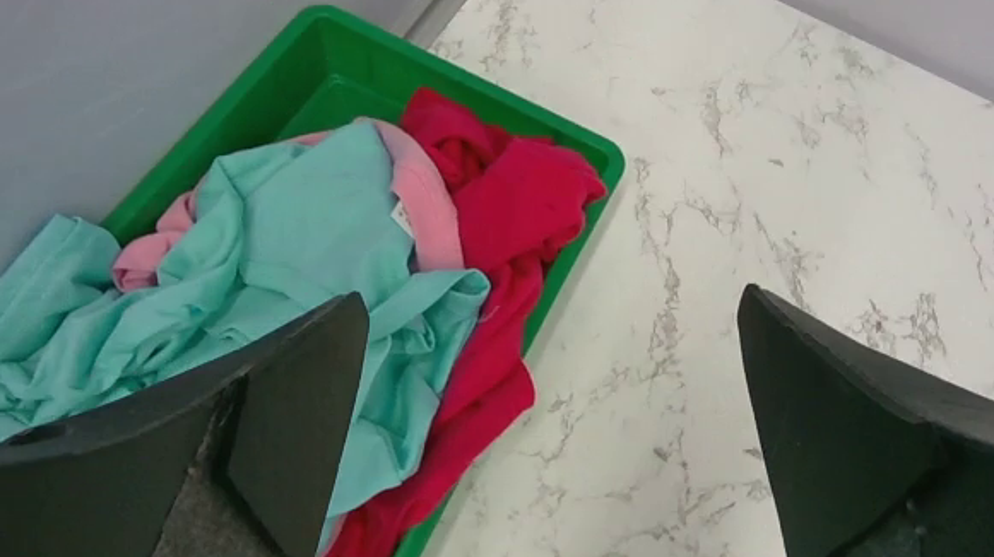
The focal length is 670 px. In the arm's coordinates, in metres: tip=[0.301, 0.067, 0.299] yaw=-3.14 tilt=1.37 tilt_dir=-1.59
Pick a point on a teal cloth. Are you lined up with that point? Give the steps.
Teal cloth: pixel (295, 231)
Going straight down, the gripper lands at: (489, 482)
Error right in the image ~ -0.121 m
Error up in the image ~ 0.126 m
Image right, in the arm's axes = (cos(yaw), sin(yaw)) = (cos(-3.14), sin(-3.14)) = (-1.000, -0.002)
Image up, in the arm's axes = (-sin(yaw), cos(yaw)) = (0.002, -1.000)
Move = error right * image right + error up * image up = -0.121 * (-1.000, -0.002) + 0.126 * (0.002, -1.000) = (0.121, -0.126) m
Goal = tip + move = (0.301, 0.067) + (0.121, -0.126) = (0.422, -0.059) m
Distance to move = sqrt(0.121**2 + (-0.126)**2) = 0.175 m
Lined up (within 0.02 m)? 0.175 >= 0.02, so no
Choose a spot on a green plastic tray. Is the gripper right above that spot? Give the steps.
Green plastic tray: pixel (332, 69)
Going straight down, the gripper lands at: (489, 482)
Error right in the image ~ -0.132 m
Error up in the image ~ 0.285 m
Image right, in the arm's axes = (cos(yaw), sin(yaw)) = (cos(-3.14), sin(-3.14)) = (-1.000, -0.002)
Image up, in the arm's axes = (-sin(yaw), cos(yaw)) = (0.002, -1.000)
Move = error right * image right + error up * image up = -0.132 * (-1.000, -0.002) + 0.285 * (0.002, -1.000) = (0.133, -0.285) m
Goal = tip + move = (0.301, 0.067) + (0.133, -0.285) = (0.434, -0.218) m
Distance to move = sqrt(0.133**2 + (-0.285)**2) = 0.315 m
Lined up (within 0.02 m)? 0.315 >= 0.02, so no
